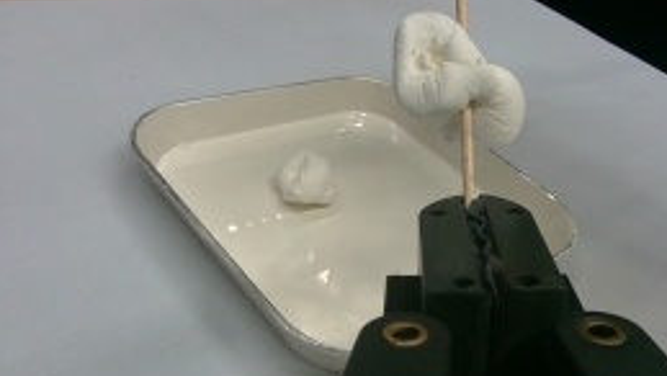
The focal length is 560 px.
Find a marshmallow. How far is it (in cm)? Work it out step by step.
Pixel: (302, 181)
Opposite edges: (274, 178), (328, 178)
Size in pixels = 328 - 274 = 54 px
True size ≈ 2.3 cm
Depth = focal length × true size / size in pixels = 560 × 2.3 / 54 = 23.9 cm
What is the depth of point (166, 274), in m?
0.193
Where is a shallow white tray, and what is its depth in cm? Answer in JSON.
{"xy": [310, 258], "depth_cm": 21.4}
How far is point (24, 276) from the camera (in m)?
0.176
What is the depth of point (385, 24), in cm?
42.6
